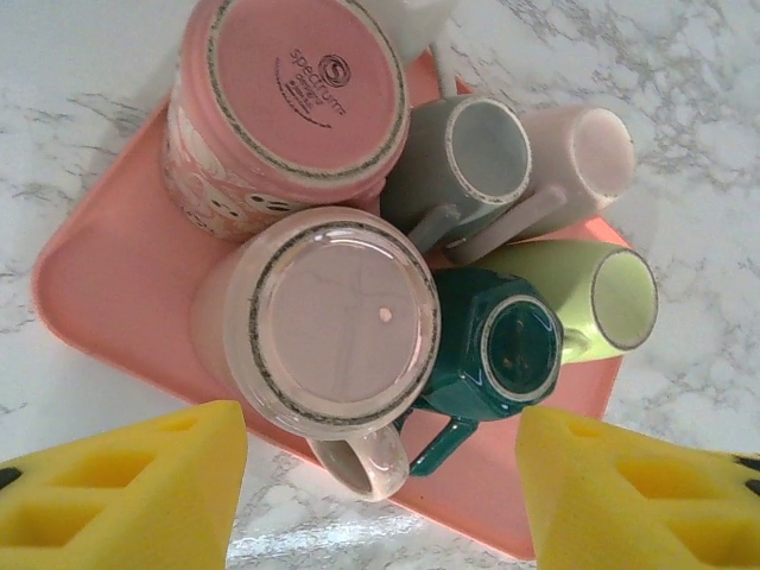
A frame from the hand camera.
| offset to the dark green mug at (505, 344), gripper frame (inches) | 2.1 to the right; 2.0 down; 3.8 forward |
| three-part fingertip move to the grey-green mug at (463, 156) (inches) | 1.4 to the right; 0.8 up; 5.7 forward |
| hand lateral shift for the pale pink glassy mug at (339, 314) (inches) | 0.6 to the left |
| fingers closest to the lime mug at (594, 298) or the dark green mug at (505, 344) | dark green mug |
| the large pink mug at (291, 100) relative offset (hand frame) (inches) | 1.3 to the left; 1.9 up; 4.0 forward |
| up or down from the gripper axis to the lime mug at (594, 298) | down |
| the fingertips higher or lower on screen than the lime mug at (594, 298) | lower |
